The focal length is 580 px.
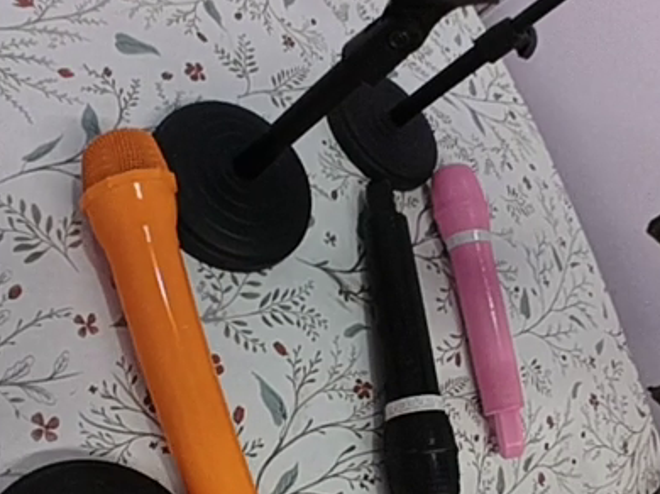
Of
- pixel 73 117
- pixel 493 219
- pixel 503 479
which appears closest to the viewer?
pixel 73 117

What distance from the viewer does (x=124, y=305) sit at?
25.4 cm

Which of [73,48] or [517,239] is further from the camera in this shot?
[517,239]

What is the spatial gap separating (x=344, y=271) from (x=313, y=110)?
0.435ft

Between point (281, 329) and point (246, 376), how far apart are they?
0.040m

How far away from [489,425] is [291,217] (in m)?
0.218

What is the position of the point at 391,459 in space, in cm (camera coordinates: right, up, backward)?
(3.5, -12.3, -31.7)

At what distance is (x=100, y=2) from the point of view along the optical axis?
34.5cm

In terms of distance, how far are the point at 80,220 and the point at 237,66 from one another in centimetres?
17.8

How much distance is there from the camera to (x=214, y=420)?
9.68 inches

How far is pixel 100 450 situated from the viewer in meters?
0.238

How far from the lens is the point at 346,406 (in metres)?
0.336

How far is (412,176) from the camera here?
0.449m

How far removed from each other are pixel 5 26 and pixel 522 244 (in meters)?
0.480

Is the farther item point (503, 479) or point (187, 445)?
point (503, 479)

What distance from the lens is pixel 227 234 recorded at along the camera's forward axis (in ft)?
1.031

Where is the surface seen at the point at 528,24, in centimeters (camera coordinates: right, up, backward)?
(13.6, 15.6, -36.5)

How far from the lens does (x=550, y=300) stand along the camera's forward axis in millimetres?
546

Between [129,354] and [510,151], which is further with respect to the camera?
[510,151]

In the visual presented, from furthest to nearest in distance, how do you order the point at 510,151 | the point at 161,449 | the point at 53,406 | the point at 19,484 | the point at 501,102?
the point at 501,102 → the point at 510,151 → the point at 161,449 → the point at 53,406 → the point at 19,484

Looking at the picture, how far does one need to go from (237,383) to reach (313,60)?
28.0cm

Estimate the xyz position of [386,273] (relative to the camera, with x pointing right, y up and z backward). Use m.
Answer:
(0.037, -0.017, -0.372)

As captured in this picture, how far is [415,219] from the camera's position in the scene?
0.455 meters
